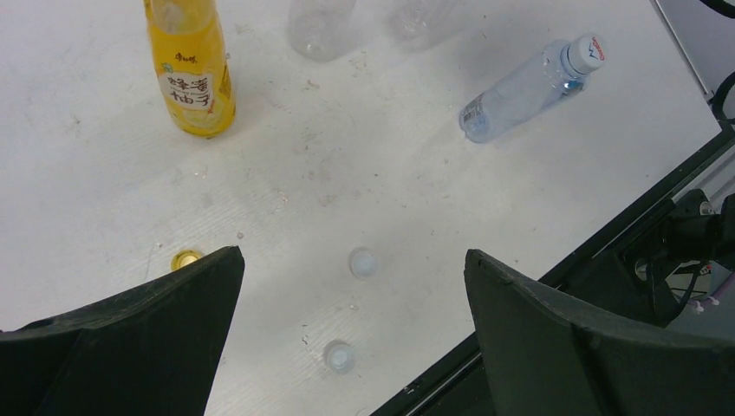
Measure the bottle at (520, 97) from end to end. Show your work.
Physical span ≈ 17.9 cm
Endpoints: (466, 134), (603, 42)
Span in the image = √((603 − 466)² + (134 − 42)²) = 165 px
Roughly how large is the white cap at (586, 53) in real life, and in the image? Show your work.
Physical span ≈ 3.2 cm
Endpoints: (570, 61), (604, 45)
Span in the image = √((604 − 570)² + (61 − 45)²) = 38 px
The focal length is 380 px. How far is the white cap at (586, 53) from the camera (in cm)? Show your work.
Depth = focal length × physical span ÷ span in the image = 380 × 3.2 ÷ 38 = 32.0 cm
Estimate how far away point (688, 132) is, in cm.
59.8
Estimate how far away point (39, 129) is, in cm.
35.7
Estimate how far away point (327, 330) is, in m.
0.406
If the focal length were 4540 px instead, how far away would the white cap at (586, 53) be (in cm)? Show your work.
Depth = focal length × physical span ÷ span in the image = 4540 × 3.2 ÷ 38 = 382.3 cm
